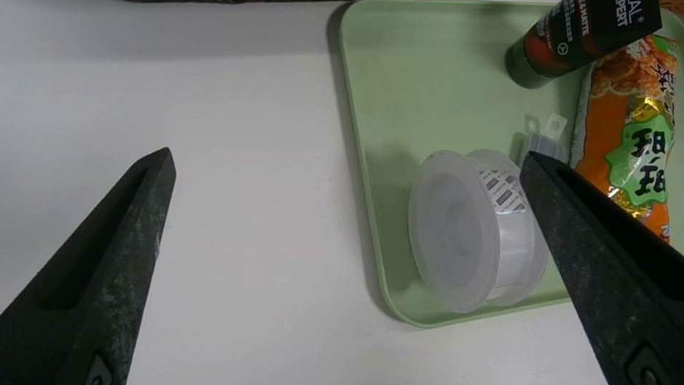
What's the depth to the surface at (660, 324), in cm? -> It's about 7.8 centimeters away.
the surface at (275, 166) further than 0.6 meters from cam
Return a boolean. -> false
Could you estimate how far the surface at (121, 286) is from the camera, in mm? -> 84 millimeters or so.
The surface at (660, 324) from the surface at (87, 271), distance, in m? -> I get 0.096 meters.
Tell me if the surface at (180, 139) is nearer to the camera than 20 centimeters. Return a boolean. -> false
